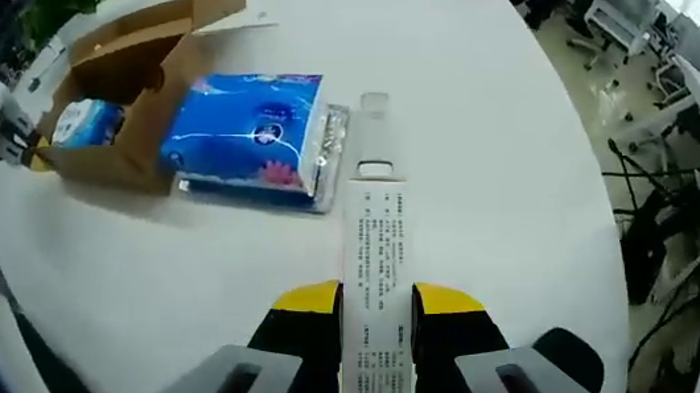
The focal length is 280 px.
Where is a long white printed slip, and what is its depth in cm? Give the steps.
Position in the image: (378, 281)
Opposite edges: (344, 264), (409, 265)
Apparent span = sqrt((409 - 344)**2 + (265 - 264)**2) = 65 px
Physical span ~ 2.4 cm
Distance from the camera = focal length * physical span / apparent span = 280 * 2.4 / 65 = 10.3 cm
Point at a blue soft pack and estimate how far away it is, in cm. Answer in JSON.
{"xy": [246, 129], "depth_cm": 18.7}
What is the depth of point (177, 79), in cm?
22.2
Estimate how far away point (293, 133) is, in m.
0.19
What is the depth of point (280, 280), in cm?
19.6
